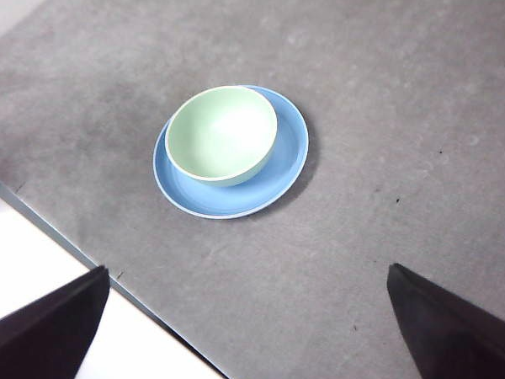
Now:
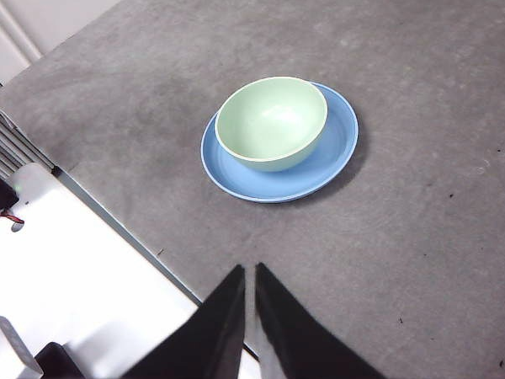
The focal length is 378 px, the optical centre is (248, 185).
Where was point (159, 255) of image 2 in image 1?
[119, 278]
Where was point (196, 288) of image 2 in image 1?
[159, 309]
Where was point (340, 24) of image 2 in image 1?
[287, 18]
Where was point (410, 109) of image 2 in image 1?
[357, 112]
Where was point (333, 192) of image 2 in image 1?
[288, 202]
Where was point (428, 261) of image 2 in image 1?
[378, 267]
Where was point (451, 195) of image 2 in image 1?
[397, 200]
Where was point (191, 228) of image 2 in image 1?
[150, 248]
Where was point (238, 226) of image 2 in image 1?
[197, 242]
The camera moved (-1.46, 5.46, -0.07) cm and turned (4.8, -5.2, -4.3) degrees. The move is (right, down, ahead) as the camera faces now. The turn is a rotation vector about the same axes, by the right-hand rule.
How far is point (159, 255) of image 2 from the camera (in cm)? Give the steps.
Same point in image 1: (119, 278)
Lens distortion: small
With the camera's turn undone = (119, 278) rotated by (-4.8, 5.2, 4.3) degrees = (146, 301)
Parallax in y = 301 − 255 = 46 px
Pixels from centre = 301 − 185 = 116 px
Depth = (focal length × move down − pixels from centre × move ahead) / parallax = (378 × 5.46 − 116 × (-0.07)) / 46 = (2063.88 − (-8.12)) / 46 = 2072 / 46 = 45.0 cm
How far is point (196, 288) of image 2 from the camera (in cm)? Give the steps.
Same point in image 1: (159, 309)
Lens distortion: small
With the camera's turn undone = (159, 309) rotated by (-4.8, 5.2, 4.3) degrees = (182, 337)
Parallax in y = 337 − 288 = 49 px
Pixels from centre = 337 − 185 = 152 px
Depth = (focal length × move down − pixels from centre × move ahead) / parallax = (378 × 5.46 − 152 × (-0.07)) / 49 = (2063.88 − (-10.64)) / 49 = 2074.52 / 49 = 42.3 cm
